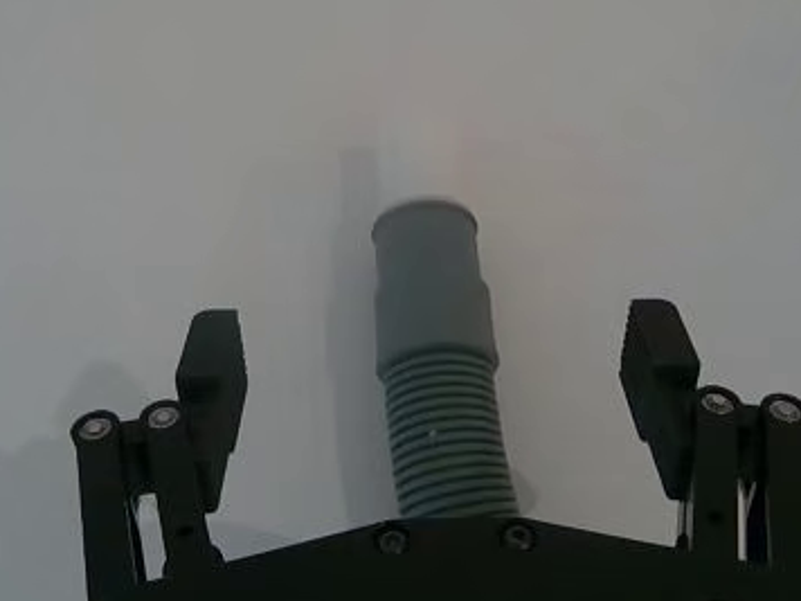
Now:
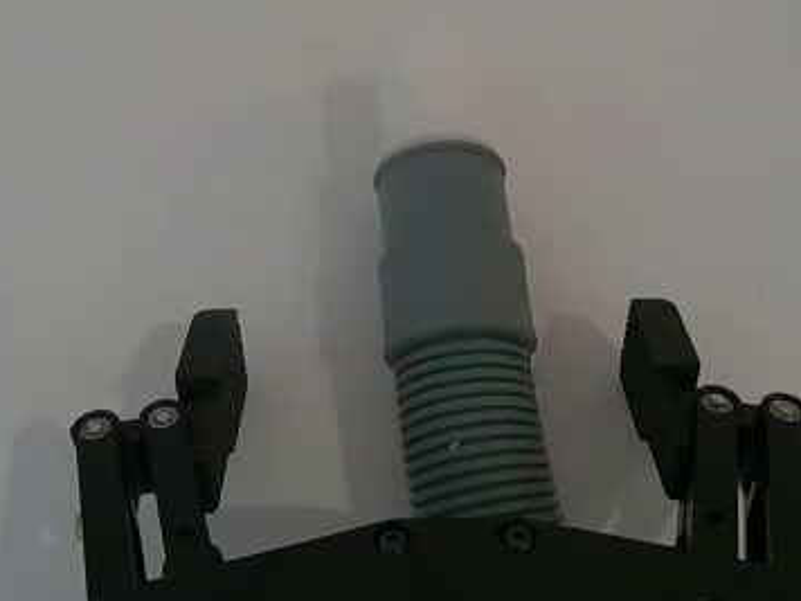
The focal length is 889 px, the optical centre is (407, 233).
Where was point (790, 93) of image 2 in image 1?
[715, 154]
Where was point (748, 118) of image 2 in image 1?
[678, 175]
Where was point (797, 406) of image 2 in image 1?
on the gripper
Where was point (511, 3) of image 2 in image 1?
[484, 83]
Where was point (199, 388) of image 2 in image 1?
on the gripper
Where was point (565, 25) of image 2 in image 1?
[528, 101]
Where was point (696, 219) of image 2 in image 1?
[633, 260]
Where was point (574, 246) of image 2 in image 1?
[533, 283]
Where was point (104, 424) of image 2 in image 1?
on the gripper
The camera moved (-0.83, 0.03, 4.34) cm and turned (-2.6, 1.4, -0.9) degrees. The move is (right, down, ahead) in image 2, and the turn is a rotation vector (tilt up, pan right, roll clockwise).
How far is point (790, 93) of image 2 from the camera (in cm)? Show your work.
Same point in image 1: (715, 154)
Lens distortion: small
With the camera's turn undone = (715, 154) rotated by (2.6, -1.4, 0.9) degrees = (694, 119)
Parallax in x = 694 - 790 = -96 px
Pixels from centre = 694 - 407 = 287 px
Depth = (focal length * move right - pixels from centre * move ahead) / parallax = (889 * (-0.83) - 287 * 4.34) / (-96) = (-737.87 - 1245.58) / (-96) = -1983.45 / (-96) = 20.7 cm
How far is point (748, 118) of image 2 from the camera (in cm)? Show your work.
Same point in image 1: (678, 175)
Lens distortion: small
With the camera's turn undone = (678, 175) rotated by (2.6, -1.4, 0.9) degrees = (657, 139)
Parallax in x = 657 - 748 = -91 px
Pixels from centre = 657 - 407 = 250 px
Depth = (focal length * move right - pixels from centre * move ahead) / parallax = (889 * (-0.83) - 250 * 4.34) / (-91) = (-737.87 - 1085) / (-91) = -1822.87 / (-91) = 20.0 cm
